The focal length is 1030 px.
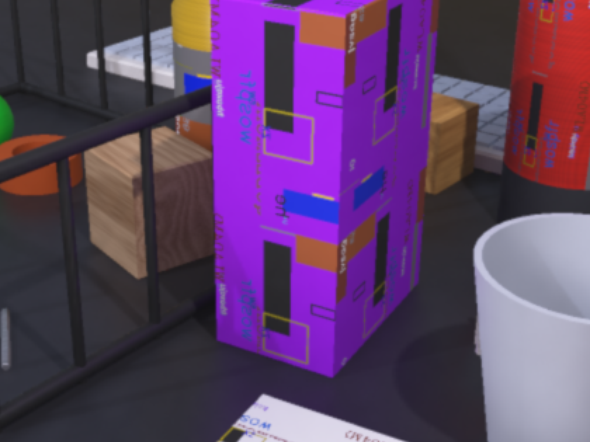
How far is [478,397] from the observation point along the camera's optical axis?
457 mm

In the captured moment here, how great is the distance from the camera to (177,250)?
55.5cm

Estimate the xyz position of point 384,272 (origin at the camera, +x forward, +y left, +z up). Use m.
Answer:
(0.497, -0.043, -0.025)

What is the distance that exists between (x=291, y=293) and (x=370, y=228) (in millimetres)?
47

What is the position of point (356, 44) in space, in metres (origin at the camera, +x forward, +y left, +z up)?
(0.408, -0.024, 0.071)

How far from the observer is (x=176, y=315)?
0.50 metres

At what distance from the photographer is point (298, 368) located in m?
0.48

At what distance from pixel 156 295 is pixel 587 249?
0.645ft

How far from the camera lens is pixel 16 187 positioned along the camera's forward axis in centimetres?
64.0

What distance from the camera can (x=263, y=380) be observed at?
466 millimetres

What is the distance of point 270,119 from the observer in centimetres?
43.0

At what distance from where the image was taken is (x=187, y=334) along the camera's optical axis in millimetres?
500
